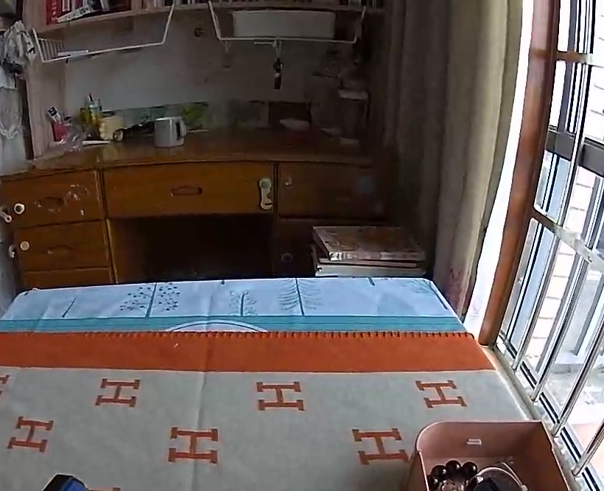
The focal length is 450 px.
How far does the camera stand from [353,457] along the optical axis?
14.54 inches

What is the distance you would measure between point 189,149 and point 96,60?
0.683m

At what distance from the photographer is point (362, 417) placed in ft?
1.373

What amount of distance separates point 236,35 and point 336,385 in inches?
46.50

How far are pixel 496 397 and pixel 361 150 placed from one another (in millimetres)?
986

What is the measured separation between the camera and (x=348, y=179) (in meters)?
1.264

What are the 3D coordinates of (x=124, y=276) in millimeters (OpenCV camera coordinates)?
(-564, 81, 1368)

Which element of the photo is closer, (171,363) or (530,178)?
(171,363)

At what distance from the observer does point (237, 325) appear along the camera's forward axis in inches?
22.16

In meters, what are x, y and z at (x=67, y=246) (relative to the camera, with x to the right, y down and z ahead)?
(-0.713, -0.026, 1.265)

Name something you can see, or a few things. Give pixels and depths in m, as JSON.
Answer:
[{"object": "tray", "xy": [480, 435], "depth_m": 0.355}, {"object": "white mug", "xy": [169, 130], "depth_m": 1.300}, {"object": "wooden desk", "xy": [197, 192], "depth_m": 1.248}]

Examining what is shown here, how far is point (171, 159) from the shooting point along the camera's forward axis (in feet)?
3.971

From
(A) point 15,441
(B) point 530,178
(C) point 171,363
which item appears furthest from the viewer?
(B) point 530,178

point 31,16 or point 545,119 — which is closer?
point 545,119

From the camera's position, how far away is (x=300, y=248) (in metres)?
1.315

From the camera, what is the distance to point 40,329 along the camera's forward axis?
1.758ft

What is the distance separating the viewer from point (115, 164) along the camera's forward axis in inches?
47.19

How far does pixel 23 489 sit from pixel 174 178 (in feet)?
3.333
